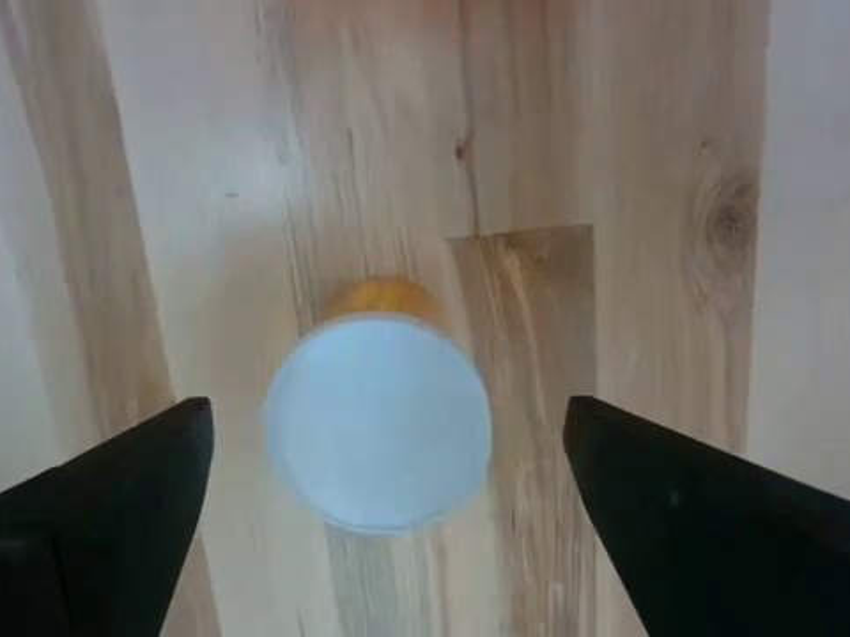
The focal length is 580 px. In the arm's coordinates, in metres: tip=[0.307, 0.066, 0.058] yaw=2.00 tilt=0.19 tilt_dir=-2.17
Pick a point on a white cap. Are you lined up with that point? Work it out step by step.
White cap: pixel (376, 407)
Where the gripper would land: (395, 423)
Error right in the image ≈ -0.004 m
Error up in the image ≈ 0.004 m
Image right, in the arm's axes = (cos(yaw), sin(yaw)) = (cos(2.00), sin(2.00)) = (-0.416, 0.909)
Image up, in the arm's axes = (-sin(yaw), cos(yaw)) = (-0.909, -0.416)
Move = error right · image right + error up · image up = -0.004 · (-0.416, 0.909) + 0.004 · (-0.909, -0.416) = (-0.002, -0.005) m
Goal = tip + move = (0.307, 0.066) + (-0.002, -0.005) = (0.305, 0.061) m
Length of the move = √((-0.002)² + (-0.005)²) = 0.005 m
Lined up (within 0.02 m)? 0.005 < 0.02, so yes
